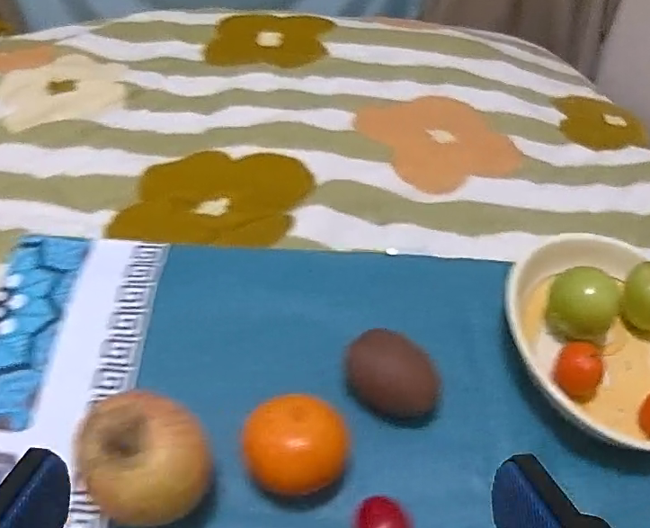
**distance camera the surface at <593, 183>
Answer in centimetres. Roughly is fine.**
87

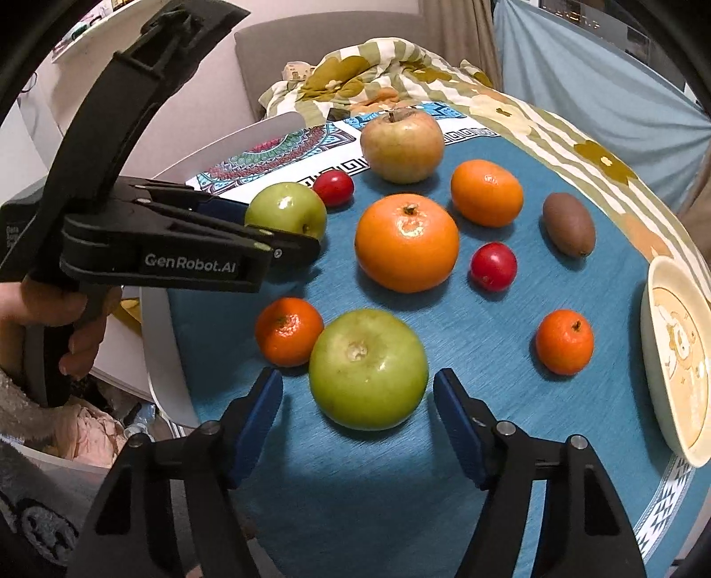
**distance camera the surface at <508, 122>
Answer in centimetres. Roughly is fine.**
68

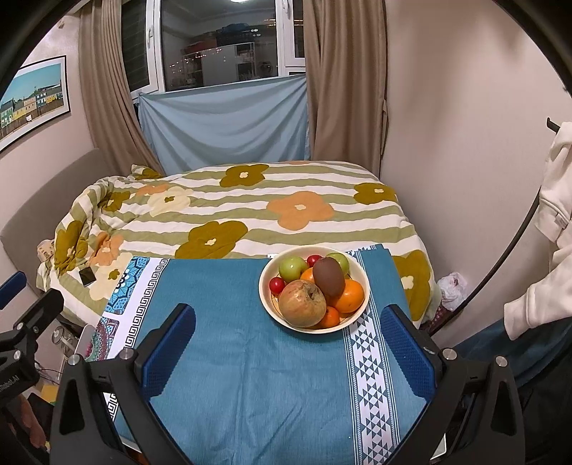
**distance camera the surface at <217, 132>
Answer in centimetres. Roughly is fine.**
142

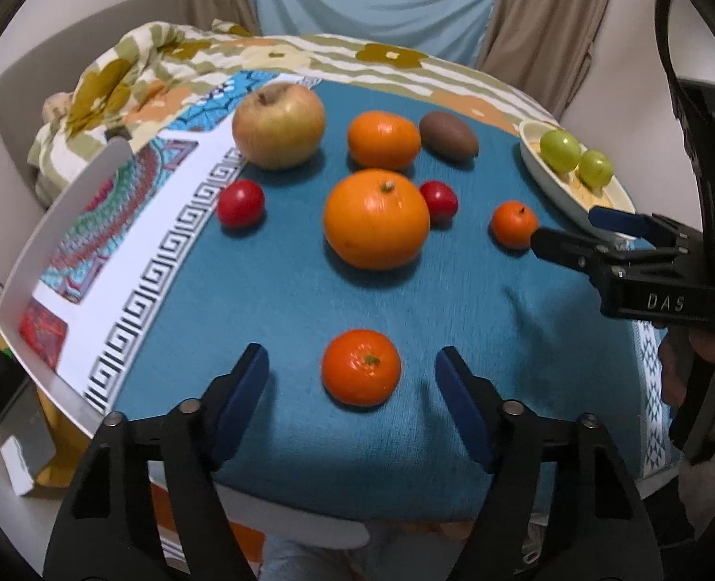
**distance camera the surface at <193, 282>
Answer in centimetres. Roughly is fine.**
16

